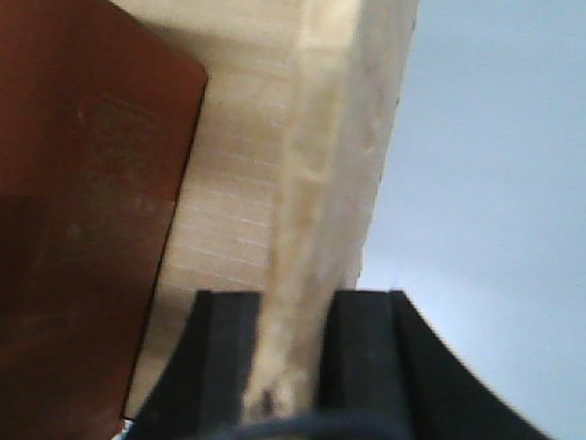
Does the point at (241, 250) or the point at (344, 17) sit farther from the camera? point at (241, 250)
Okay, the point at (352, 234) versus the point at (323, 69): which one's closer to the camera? point at (323, 69)
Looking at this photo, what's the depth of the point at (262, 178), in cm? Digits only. 28.5
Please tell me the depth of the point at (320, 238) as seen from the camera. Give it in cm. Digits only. 9.2
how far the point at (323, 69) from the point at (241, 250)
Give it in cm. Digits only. 20.6
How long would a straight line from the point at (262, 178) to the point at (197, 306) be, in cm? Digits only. 18.0
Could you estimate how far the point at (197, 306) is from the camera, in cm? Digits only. 10.8
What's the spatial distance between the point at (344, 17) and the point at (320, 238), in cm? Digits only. 3.0
